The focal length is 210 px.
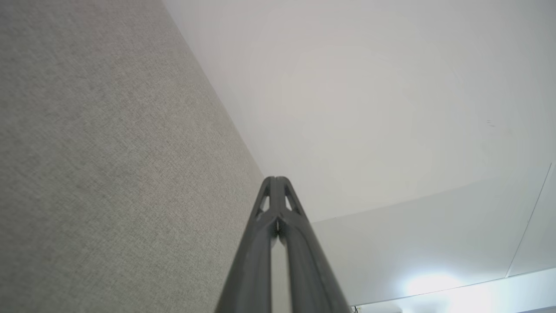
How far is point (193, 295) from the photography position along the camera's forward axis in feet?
0.643

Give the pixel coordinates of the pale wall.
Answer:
(369,87)

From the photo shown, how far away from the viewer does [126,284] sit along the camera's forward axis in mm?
149

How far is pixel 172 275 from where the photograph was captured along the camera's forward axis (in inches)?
7.20
